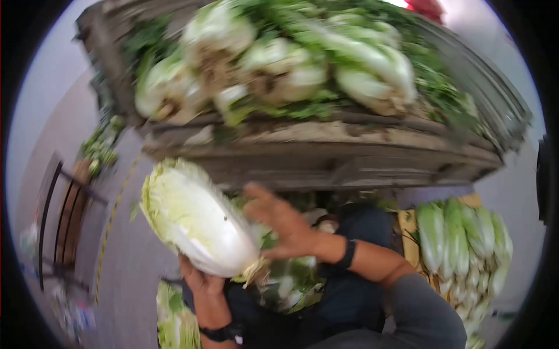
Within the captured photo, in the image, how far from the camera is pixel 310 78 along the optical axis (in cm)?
27.8

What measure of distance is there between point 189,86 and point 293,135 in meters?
0.207

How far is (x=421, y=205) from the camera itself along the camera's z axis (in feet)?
1.743

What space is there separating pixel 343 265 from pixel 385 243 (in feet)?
3.376

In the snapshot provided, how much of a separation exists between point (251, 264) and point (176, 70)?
0.346 meters

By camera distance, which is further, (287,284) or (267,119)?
(287,284)

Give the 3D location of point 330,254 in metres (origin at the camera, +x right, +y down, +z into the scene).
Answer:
(0.094, 0.138, 0.300)

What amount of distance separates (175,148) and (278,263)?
2.047 feet

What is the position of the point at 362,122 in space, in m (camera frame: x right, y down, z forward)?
(0.170, -0.117, 0.324)

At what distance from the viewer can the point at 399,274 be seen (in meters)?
0.250

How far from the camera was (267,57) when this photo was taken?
237 mm

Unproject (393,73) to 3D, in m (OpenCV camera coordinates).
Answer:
(0.201, -0.188, 0.225)

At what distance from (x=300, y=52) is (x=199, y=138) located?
247mm

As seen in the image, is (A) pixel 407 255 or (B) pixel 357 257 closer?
(B) pixel 357 257

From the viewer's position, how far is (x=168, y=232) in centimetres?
24.6

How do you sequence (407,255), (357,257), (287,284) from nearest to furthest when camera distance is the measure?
(357,257), (407,255), (287,284)

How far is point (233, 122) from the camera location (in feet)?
0.907

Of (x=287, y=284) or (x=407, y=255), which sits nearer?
(x=407, y=255)

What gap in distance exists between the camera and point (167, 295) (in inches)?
23.07

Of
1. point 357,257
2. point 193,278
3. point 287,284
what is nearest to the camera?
point 193,278

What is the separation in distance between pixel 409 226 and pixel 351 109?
496mm

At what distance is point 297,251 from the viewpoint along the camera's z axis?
0.970 ft

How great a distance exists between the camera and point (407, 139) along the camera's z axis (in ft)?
1.051
